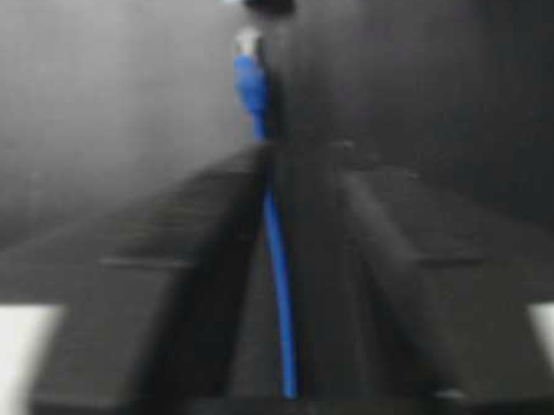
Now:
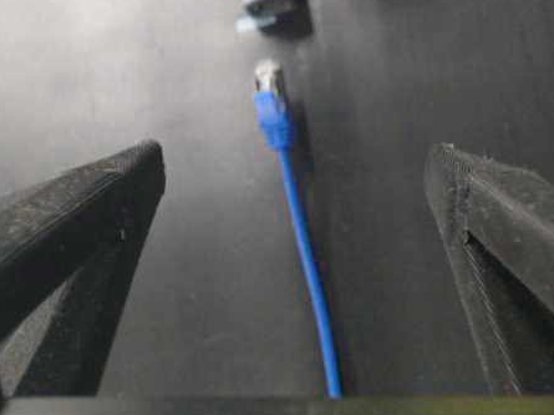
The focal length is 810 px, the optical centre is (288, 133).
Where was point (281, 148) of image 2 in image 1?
[257, 114]
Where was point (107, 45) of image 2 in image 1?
[95, 5]
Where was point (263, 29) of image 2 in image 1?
[247, 1]
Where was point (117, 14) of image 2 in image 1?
out of view
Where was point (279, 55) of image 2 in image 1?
[260, 28]
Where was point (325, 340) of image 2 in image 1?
[283, 296]
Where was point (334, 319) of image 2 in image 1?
[292, 278]
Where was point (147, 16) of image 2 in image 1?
out of view
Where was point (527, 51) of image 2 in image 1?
[492, 44]
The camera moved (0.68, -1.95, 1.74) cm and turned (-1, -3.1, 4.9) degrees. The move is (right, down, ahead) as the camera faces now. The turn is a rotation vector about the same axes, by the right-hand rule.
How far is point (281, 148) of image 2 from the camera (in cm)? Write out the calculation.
Match in image 1: (257, 114)
Lens distortion: small
Without the rotation = (257, 114) rotated by (1, 3.1, -4.9) degrees = (299, 101)
Parallax in y = 101 − 148 = -47 px
Pixels from centre = 101 − 133 = -32 px
Depth = (focal length × move down − pixels from centre × move ahead) ÷ parallax = (810 × (-1.95) − (-32) × 1.74) ÷ (-47) = (-1579.5 − (-55.68)) ÷ (-47) = -1523.82 ÷ (-47) = 32.4 cm
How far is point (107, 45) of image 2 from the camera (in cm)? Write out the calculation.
Match in image 1: (95, 5)
Lens distortion: small
Without the rotation = (95, 5) rotated by (1, 3.1, -4.9) degrees = (130, 7)
Parallax in y = 7 − 45 = -38 px
Pixels from centre = 7 − 133 = -126 px
Depth = (focal length × move down − pixels from centre × move ahead) ÷ parallax = (810 × (-1.95) − (-126) × 1.74) ÷ (-38) = (-1579.5 − (-219.24)) ÷ (-38) = -1360.26 ÷ (-38) = 35.8 cm
